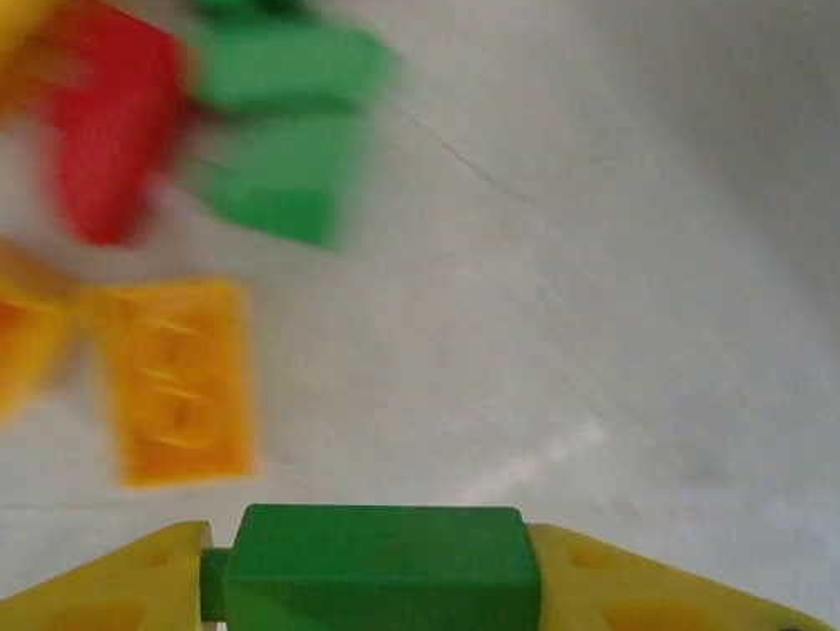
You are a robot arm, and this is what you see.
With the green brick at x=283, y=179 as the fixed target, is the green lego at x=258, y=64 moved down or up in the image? Down
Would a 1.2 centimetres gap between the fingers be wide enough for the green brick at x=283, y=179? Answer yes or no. No
